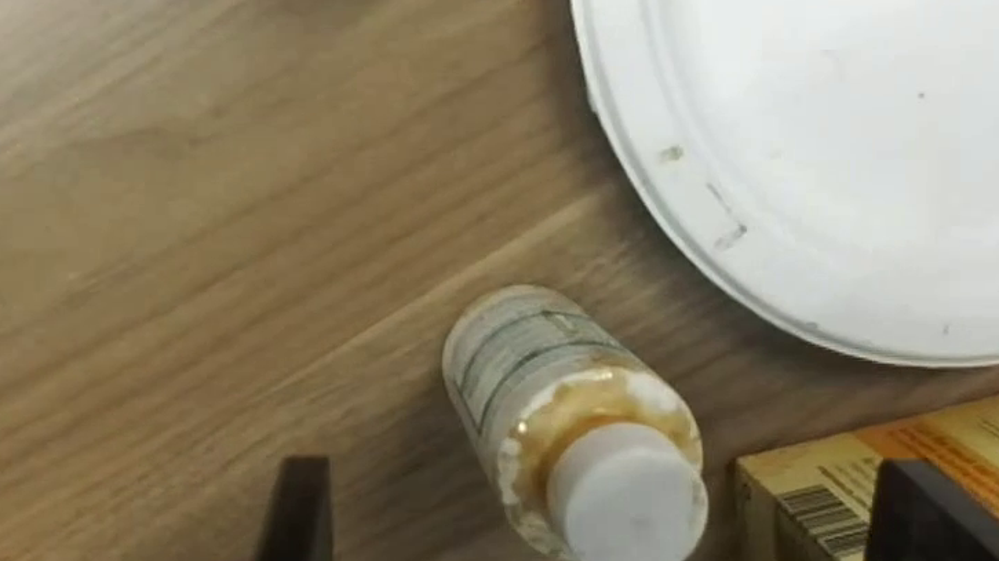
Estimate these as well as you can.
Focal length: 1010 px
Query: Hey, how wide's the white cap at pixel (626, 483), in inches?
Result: roughly 1.1 in
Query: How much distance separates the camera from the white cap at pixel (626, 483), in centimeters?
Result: roughly 17.2 cm
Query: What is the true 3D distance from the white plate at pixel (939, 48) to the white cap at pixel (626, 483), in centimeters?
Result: roughly 16.0 cm
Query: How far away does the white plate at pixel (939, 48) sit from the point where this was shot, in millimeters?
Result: roughly 253 mm
